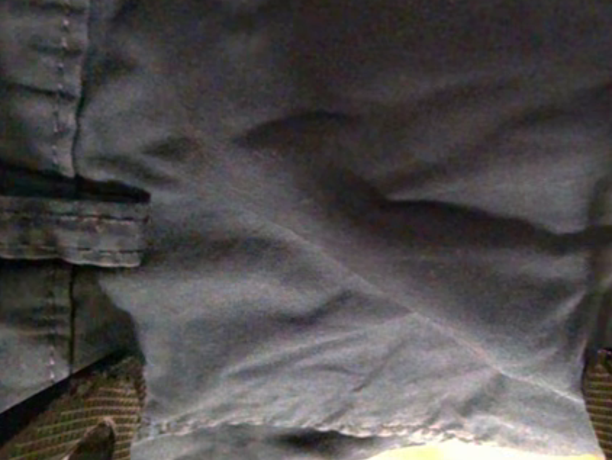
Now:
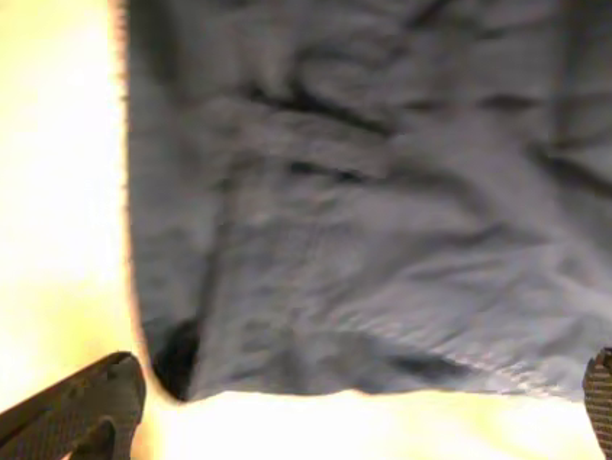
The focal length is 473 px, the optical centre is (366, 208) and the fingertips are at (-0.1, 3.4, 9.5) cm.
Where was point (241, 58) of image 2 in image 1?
out of view
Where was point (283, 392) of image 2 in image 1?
out of view
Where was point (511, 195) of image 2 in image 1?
[345, 255]
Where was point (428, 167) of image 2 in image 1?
[213, 231]
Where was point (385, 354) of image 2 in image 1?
[269, 435]
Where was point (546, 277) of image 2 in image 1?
[435, 338]
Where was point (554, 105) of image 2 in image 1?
[376, 118]
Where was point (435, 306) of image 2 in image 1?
[293, 395]
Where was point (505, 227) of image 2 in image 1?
[353, 294]
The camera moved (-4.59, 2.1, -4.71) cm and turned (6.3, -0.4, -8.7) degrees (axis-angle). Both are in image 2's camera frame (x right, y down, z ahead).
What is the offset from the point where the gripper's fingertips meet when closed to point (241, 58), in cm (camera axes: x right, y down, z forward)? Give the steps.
Same point in image 1: out of view, so can't triangulate
Estimated depth ≈ 12.4 cm
Right of the camera = (x - centre x) · depth / focal length = (241 - 366) · 12.4 / 473 = -3.3 cm
Down from the camera = (y - centre y) · depth / focal length = (58 - 208) · 12.4 / 473 = -3.9 cm
From the fingertips = (right, down, depth) - fingertips = (-3.3, -3.9, 12.4) - (-0.1, 3.4, 9.5) = (-3.2, -7.3, 2.9) cm
Between the fingers? no
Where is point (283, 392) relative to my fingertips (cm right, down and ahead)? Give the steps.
Same point in image 1: out of view, so can't triangulate
Estimated depth ≈ 16.3 cm
Right of the camera = (x - centre x) · depth / focal length = (283 - 366) · 16.3 / 473 = -2.9 cm
Down from the camera = (y - centre y) · depth / focal length = (392 - 208) · 16.3 / 473 = 6.3 cm
From the fingertips = (right, down, depth) - fingertips = (-2.9, 6.3, 16.3) - (-0.1, 3.4, 9.5) = (-2.8, 2.9, 6.8) cm
Between the fingers? no
